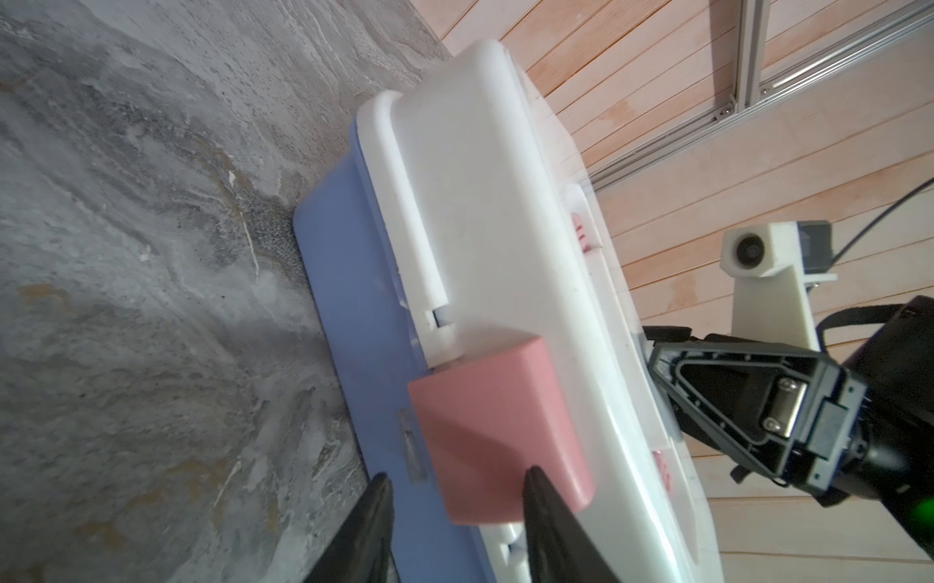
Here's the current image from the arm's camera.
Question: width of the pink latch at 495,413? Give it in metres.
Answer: Close to 0.045 metres.

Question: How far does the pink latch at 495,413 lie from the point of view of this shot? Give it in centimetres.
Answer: Around 9.9 centimetres.

